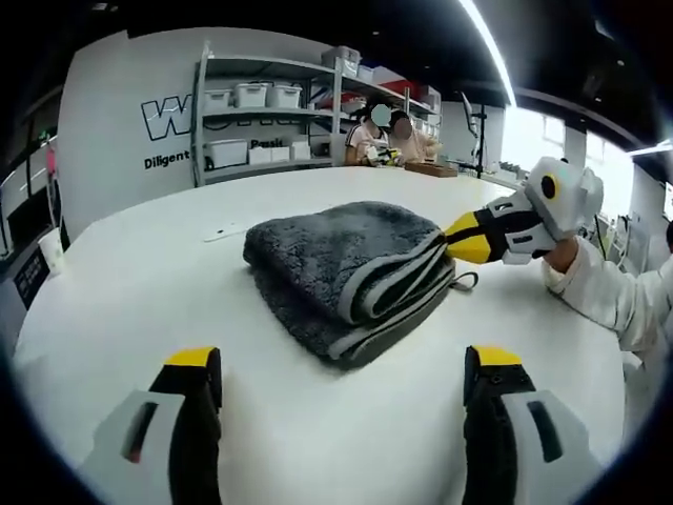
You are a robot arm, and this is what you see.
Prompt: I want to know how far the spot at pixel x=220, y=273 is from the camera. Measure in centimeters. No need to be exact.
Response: 23

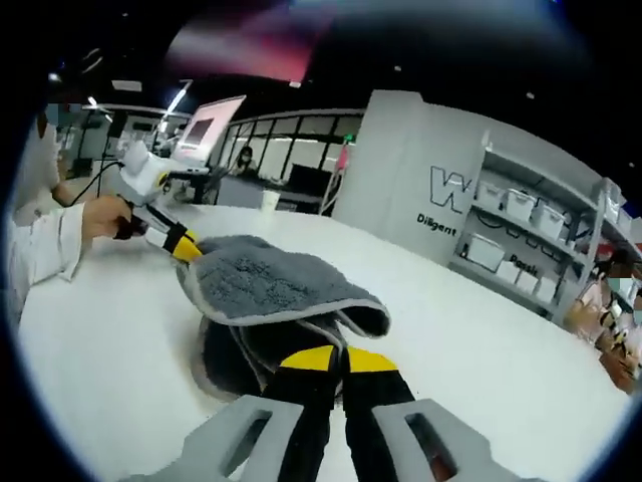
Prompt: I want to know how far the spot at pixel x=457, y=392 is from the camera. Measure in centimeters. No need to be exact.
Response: 18

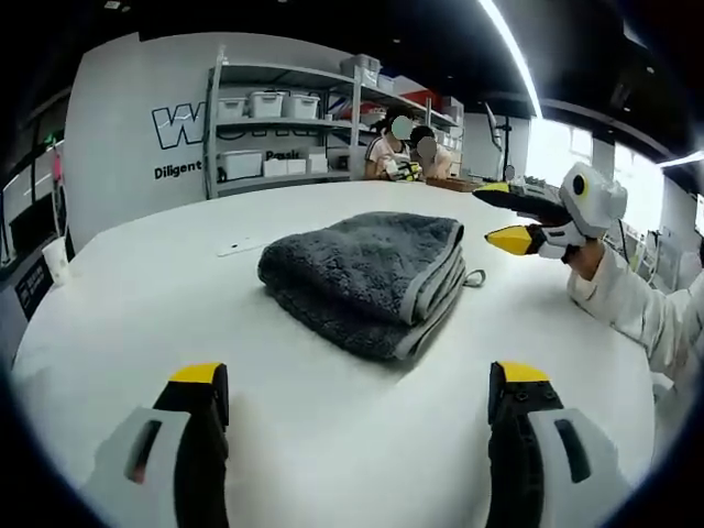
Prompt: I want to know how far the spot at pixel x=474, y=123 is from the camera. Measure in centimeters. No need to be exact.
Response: 479

